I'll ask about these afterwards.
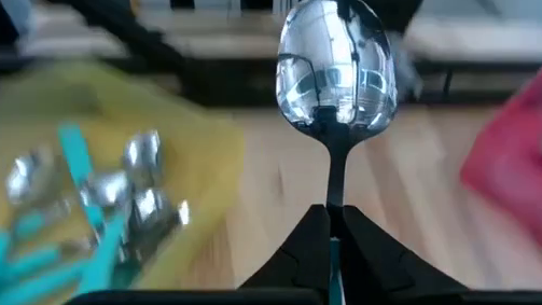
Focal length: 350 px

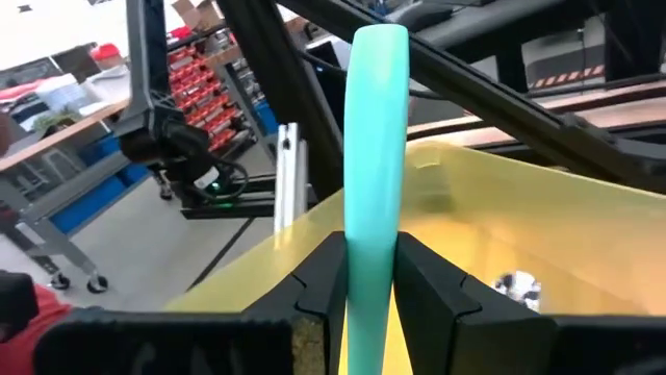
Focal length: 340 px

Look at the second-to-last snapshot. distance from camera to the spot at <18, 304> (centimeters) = 24.2
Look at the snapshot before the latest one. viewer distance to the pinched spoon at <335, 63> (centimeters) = 10.2
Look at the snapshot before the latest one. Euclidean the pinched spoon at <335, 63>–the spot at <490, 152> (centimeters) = 25.0
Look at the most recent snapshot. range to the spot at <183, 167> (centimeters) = 43.7
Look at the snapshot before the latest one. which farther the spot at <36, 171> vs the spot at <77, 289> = spot at <36, 171>
